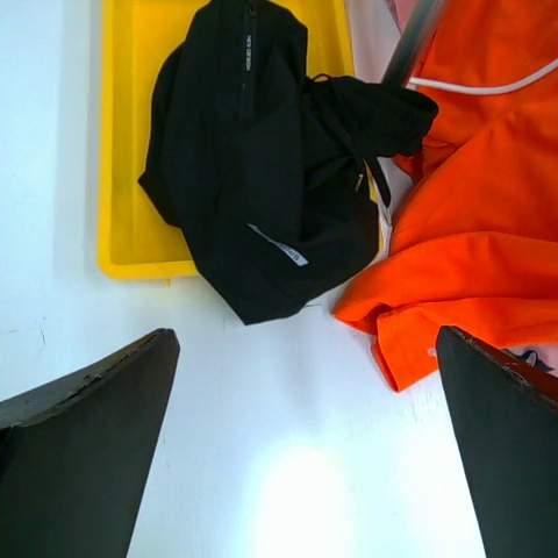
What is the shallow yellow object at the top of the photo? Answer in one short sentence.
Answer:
It is a yellow plastic tray or bin.
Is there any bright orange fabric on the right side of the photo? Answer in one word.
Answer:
Yes
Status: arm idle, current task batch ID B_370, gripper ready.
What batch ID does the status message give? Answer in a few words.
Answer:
Batch ID B_370
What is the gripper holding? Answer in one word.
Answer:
Nothing
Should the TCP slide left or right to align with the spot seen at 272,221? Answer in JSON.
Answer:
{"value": "left"}
